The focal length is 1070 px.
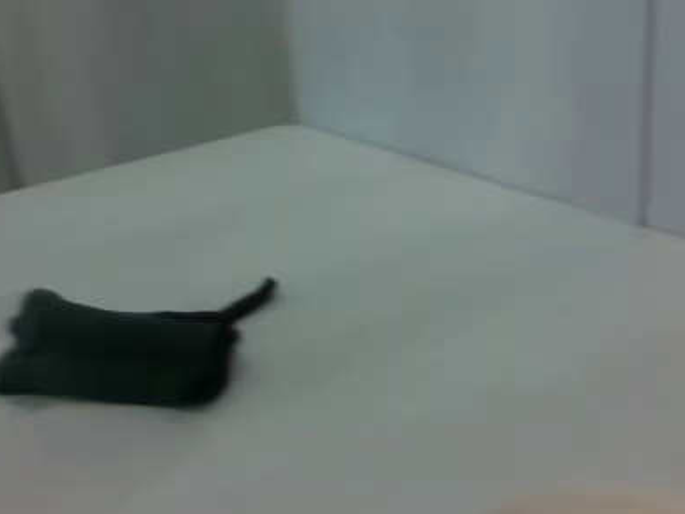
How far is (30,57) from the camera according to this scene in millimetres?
1495

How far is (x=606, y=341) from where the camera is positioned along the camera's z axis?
0.530m

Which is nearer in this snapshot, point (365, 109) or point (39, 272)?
point (39, 272)

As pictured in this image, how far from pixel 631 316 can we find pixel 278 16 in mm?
599

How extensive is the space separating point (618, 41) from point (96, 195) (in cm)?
37.4

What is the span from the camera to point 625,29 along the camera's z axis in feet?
2.079

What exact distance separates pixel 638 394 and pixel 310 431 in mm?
147

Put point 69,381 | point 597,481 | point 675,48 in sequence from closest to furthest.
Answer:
point 597,481 → point 69,381 → point 675,48

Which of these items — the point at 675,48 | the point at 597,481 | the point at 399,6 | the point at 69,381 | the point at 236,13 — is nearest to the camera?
the point at 597,481

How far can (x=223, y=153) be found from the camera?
0.851 m

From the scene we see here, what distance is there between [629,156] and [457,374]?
225 mm

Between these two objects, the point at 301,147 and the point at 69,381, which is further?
the point at 301,147

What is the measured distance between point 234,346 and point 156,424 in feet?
0.253

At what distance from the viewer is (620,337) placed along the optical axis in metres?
0.533

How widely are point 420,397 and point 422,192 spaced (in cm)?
27.6

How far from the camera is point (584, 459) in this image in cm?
43.8

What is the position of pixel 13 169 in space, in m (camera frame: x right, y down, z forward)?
(-0.523, -0.139, 1.692)

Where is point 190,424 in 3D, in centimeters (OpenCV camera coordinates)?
(-6.9, 7.5, 47.8)

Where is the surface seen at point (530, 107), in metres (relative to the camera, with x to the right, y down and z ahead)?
(0.123, -0.098, 0.712)

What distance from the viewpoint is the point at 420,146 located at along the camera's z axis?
0.810m

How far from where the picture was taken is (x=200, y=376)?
1.616ft

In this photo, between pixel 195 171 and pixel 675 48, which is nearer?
pixel 675 48

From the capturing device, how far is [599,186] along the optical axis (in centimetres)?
68.6
